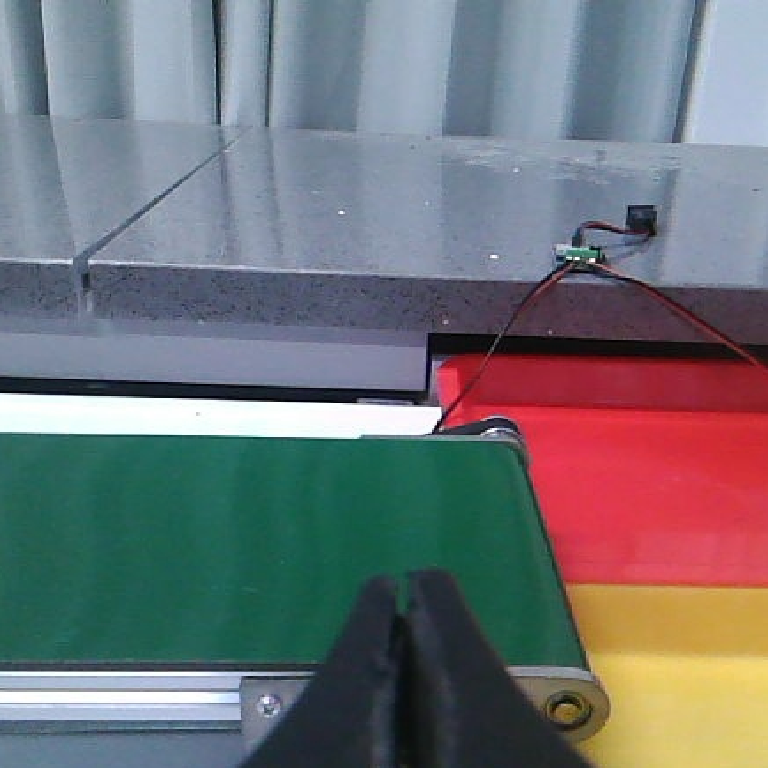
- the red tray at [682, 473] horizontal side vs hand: right
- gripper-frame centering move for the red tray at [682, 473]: 16.0 cm to the right, then 15.0 cm down
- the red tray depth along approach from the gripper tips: 37.5 cm
